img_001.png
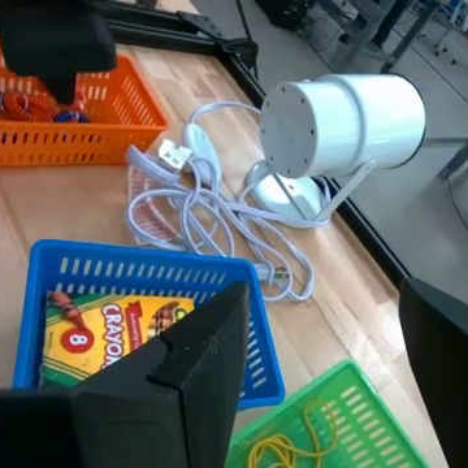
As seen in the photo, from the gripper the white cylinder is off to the right.
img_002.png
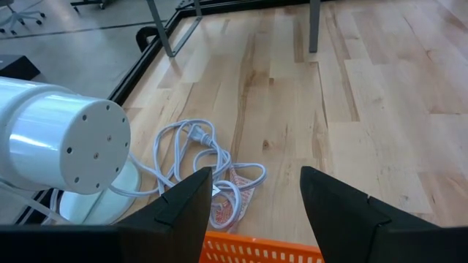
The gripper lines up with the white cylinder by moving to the left.
